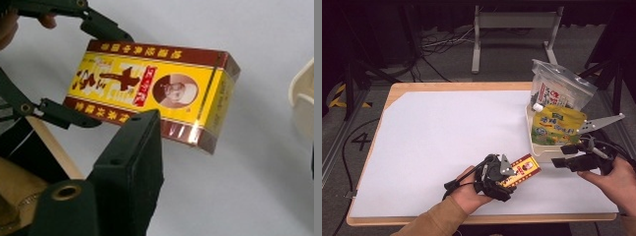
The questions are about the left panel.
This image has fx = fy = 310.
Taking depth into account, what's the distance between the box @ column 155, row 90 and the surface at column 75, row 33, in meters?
0.199 m
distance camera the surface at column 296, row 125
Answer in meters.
0.235 m
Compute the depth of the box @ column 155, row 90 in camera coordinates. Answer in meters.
0.197 m
